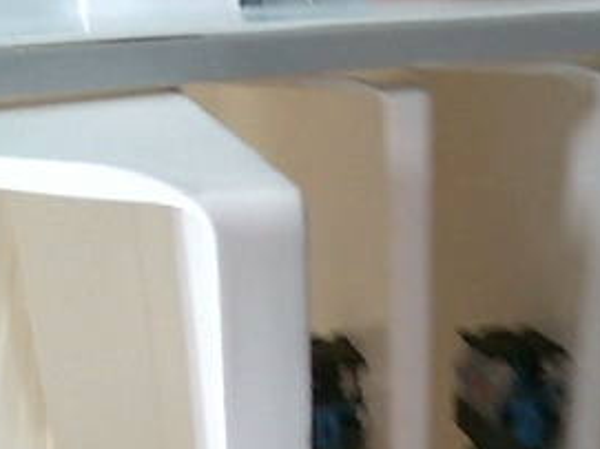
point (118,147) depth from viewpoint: 5.8 inches
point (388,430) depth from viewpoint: 10.7 inches
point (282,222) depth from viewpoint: 4.5 inches
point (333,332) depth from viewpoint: 13.4 inches
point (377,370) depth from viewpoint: 11.4 inches
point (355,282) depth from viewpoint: 11.9 inches
